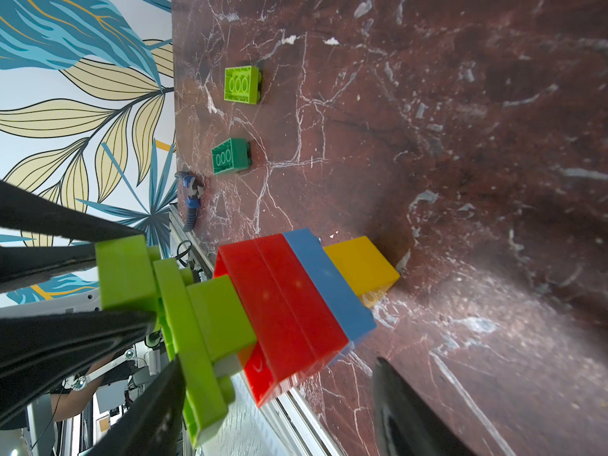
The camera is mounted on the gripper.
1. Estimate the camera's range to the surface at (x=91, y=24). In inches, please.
18.0 in from the camera.
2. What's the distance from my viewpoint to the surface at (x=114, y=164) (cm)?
Roughly 56.2 cm from the viewpoint.
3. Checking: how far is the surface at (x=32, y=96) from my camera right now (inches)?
Depth: 17.3 in.
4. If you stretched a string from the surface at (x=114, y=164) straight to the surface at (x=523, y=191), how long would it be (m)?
Close to 0.713 m.
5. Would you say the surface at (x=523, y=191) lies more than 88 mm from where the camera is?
Yes
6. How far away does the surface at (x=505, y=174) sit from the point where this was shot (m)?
The surface at (x=505, y=174) sits about 0.121 m away.
